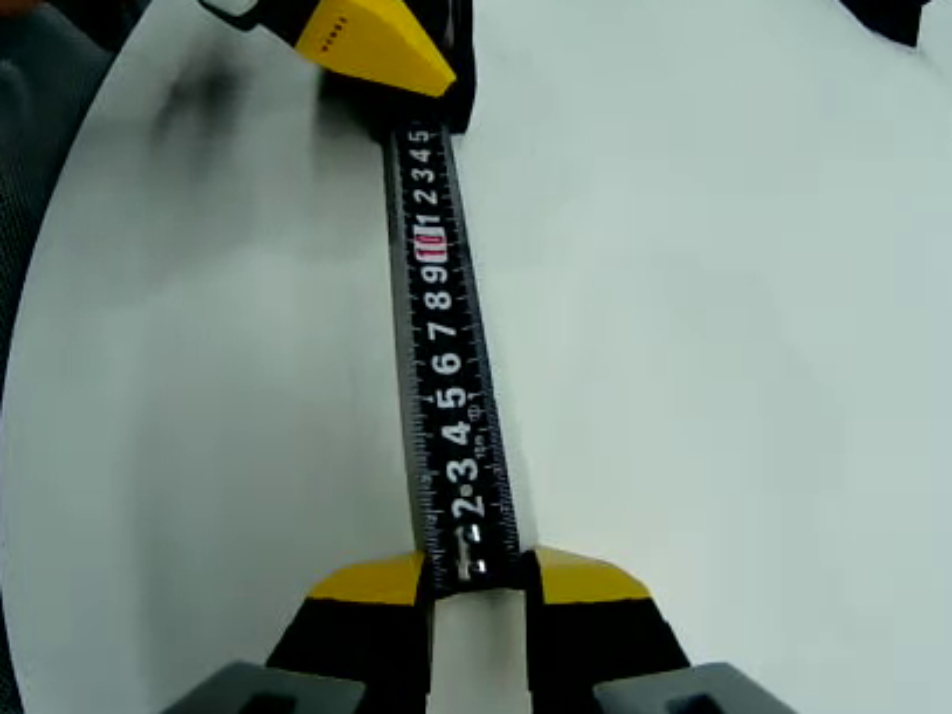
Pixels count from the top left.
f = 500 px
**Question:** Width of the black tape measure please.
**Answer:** 23 millimeters

